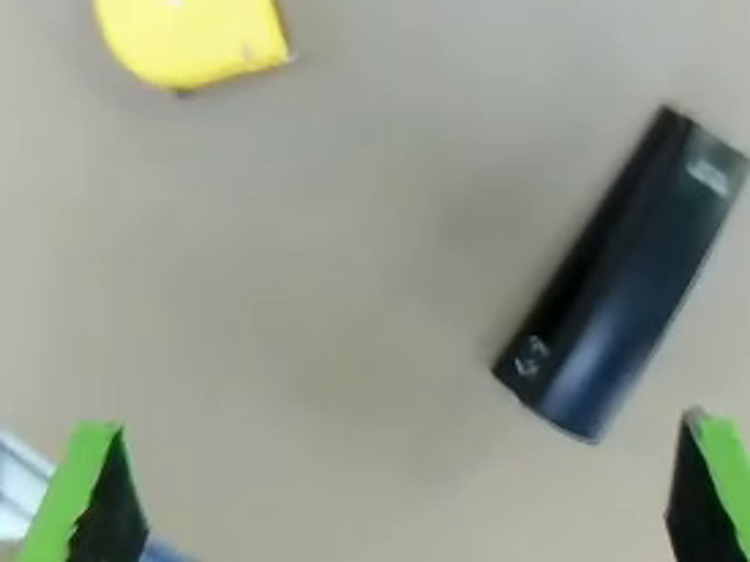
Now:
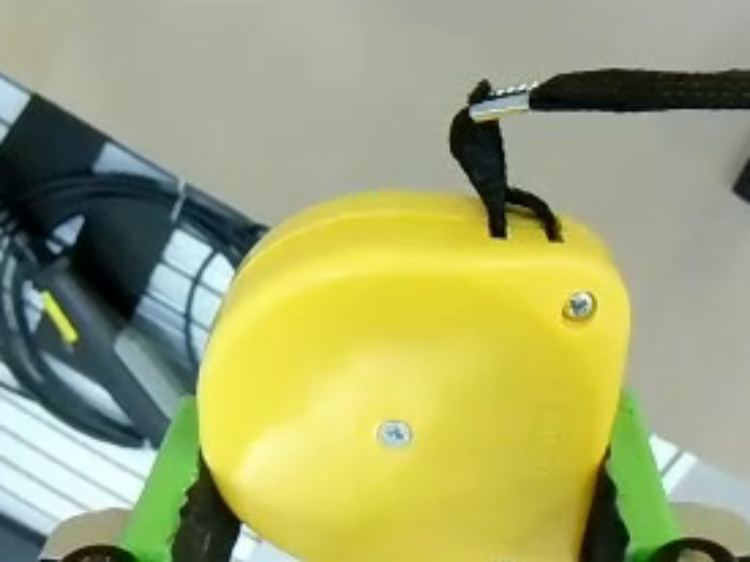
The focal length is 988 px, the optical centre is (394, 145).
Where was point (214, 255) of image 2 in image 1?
out of view
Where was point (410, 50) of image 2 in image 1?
[79, 145]
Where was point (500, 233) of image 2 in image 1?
moved
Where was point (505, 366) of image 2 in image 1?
out of view
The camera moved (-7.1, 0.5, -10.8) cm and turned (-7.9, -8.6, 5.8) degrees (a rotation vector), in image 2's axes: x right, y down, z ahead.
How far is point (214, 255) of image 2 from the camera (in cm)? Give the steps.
Same point in image 1: out of view, so can't triangulate
Depth ≈ 66.1 cm
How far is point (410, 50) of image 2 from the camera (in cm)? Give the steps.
Same point in image 1: (79, 145)
Lens distortion: too large to triangulate
Depth ≈ 46.5 cm
